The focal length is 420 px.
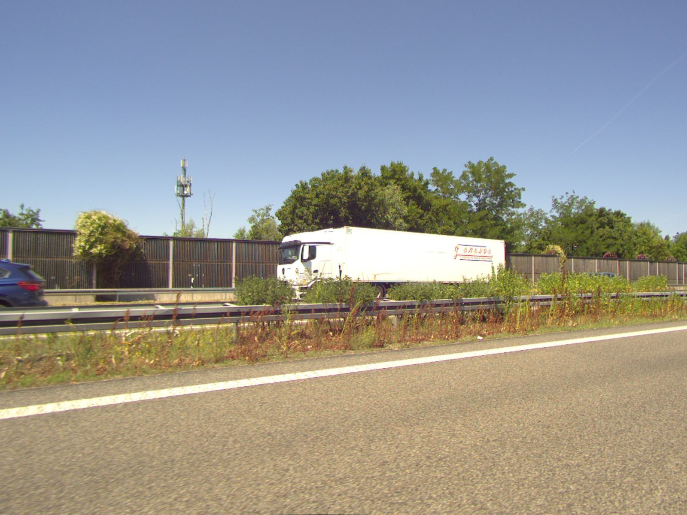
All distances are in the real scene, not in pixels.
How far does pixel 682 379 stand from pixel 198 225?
116ft

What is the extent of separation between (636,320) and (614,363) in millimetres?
6848

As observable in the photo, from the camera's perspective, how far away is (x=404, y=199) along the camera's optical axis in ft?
132

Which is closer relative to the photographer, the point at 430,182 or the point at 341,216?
the point at 341,216

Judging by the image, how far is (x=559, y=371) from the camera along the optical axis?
20.2 feet

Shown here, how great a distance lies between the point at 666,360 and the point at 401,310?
4447 mm

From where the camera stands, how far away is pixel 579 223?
5769 cm

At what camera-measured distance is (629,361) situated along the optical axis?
6954 millimetres

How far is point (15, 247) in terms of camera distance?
71.0ft

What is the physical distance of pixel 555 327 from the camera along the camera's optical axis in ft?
34.9

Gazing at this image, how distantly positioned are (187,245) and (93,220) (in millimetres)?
5781

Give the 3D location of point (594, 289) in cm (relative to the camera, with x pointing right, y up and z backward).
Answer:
(740, -90, -1280)

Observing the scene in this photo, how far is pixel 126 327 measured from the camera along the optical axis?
25.3ft

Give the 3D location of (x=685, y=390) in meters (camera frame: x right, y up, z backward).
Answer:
(4.22, -1.58, -5.39)

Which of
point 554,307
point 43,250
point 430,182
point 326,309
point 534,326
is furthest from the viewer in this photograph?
point 430,182

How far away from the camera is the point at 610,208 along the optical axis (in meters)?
64.1

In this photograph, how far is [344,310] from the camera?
888cm

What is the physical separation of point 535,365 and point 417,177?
3890 centimetres

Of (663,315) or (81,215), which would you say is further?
(81,215)

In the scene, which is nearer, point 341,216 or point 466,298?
point 466,298

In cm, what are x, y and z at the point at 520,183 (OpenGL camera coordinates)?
(1784, 719, -4359)

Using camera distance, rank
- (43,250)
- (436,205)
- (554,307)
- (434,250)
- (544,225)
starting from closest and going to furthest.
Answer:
(554,307), (43,250), (434,250), (436,205), (544,225)

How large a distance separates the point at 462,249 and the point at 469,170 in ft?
51.5
